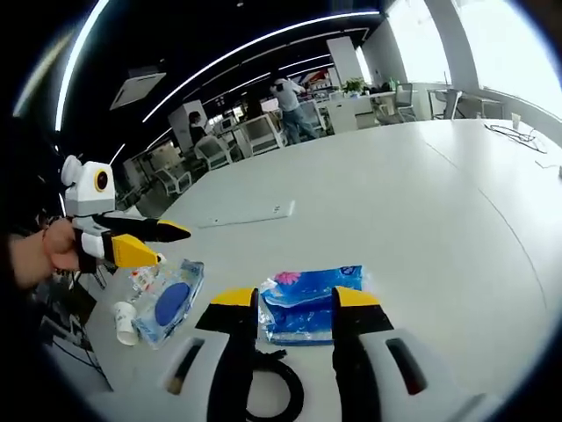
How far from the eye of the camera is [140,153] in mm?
4086

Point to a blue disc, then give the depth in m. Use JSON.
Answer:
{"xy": [171, 303], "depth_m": 0.270}

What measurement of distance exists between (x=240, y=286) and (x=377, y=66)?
6069 millimetres

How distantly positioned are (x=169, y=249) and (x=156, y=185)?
521.5 cm

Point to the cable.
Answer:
(274,394)

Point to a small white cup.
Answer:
(126, 321)

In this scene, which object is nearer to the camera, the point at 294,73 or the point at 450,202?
the point at 450,202

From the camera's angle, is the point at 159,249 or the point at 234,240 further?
the point at 159,249

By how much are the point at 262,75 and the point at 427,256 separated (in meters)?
6.16

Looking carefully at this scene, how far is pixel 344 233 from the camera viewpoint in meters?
0.31

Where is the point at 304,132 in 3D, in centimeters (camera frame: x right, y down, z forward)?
(19.3, -109.8, 266.4)

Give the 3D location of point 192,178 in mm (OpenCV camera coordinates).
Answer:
(-1826, -479, 3067)

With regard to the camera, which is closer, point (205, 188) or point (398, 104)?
point (205, 188)

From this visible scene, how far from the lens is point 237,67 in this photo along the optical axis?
4.29 metres

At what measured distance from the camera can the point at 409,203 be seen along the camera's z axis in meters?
0.31

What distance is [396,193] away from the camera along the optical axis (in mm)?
348

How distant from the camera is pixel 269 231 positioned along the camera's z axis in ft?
1.28

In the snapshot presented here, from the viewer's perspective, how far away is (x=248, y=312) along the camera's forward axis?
0.07 metres

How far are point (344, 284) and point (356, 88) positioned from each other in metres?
3.57

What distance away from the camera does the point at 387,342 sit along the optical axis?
0.05 meters
